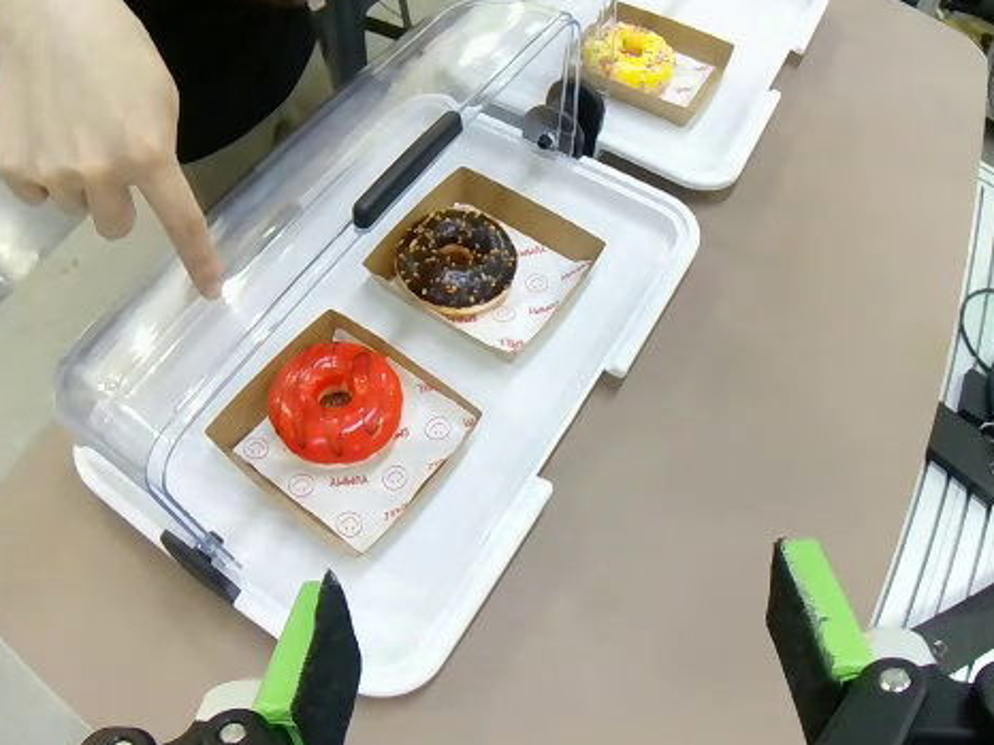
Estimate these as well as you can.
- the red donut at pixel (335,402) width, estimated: 8.9 centimetres
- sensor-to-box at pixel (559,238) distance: 61.4 centimetres
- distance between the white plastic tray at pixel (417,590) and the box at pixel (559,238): 29.8 centimetres
